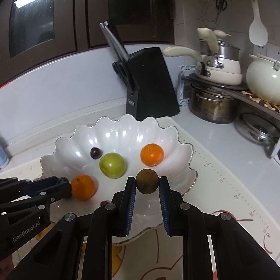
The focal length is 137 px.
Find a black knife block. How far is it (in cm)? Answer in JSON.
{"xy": [151, 81], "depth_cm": 34.4}
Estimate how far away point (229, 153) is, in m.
0.303
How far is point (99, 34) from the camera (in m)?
0.339
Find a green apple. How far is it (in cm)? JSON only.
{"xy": [112, 165], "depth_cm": 23.1}
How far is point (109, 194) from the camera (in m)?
0.227
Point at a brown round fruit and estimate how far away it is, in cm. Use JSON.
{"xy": [147, 180], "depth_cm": 11.3}
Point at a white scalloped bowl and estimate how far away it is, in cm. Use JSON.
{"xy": [167, 136], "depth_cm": 27.5}
